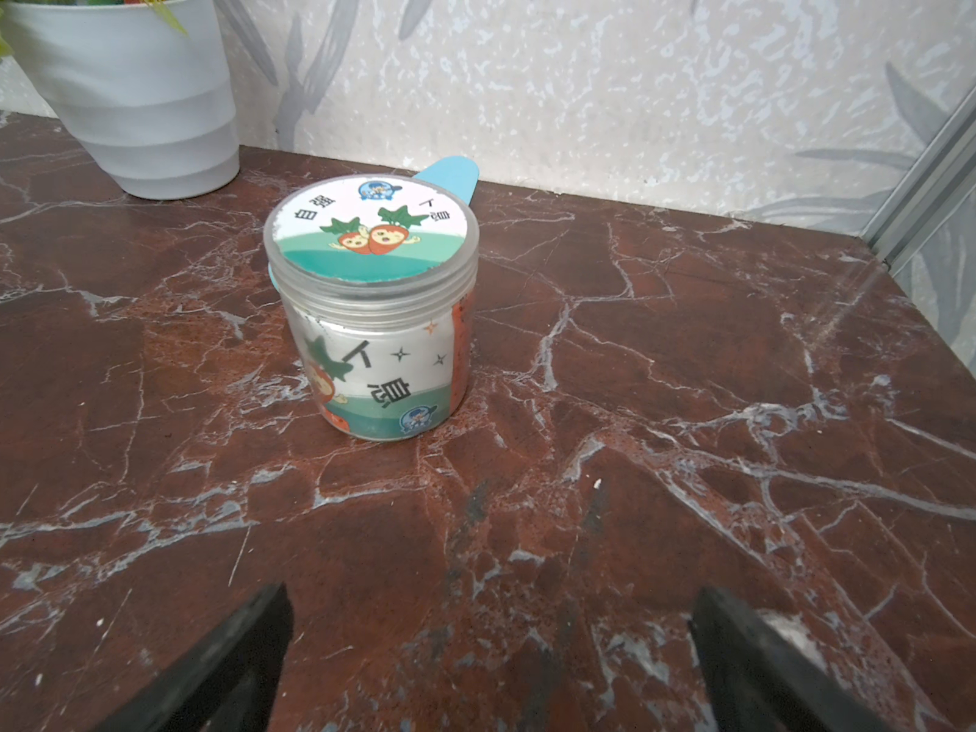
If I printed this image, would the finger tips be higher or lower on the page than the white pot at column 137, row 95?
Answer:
Lower.
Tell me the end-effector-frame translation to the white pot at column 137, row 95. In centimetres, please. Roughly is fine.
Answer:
22cm left, 12cm up, 25cm forward.
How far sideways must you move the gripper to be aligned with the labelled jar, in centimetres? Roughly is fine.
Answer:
4cm left.
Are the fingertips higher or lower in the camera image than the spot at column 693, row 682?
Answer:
Higher.
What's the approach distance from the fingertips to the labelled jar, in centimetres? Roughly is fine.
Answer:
8cm.
